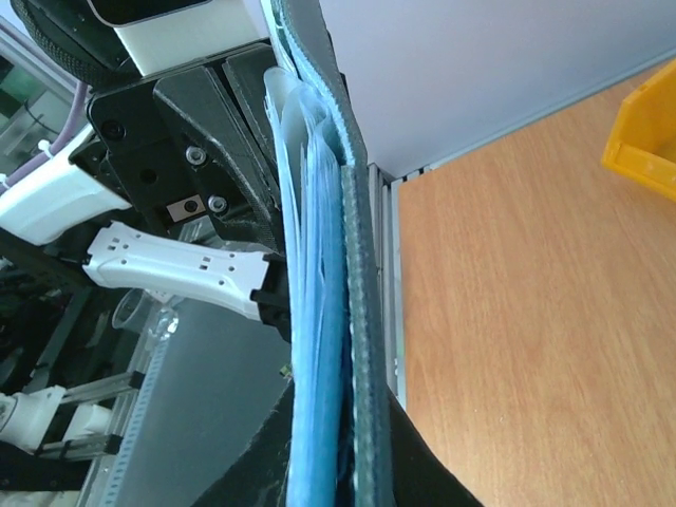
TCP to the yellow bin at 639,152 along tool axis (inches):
12.3
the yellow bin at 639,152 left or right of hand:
right
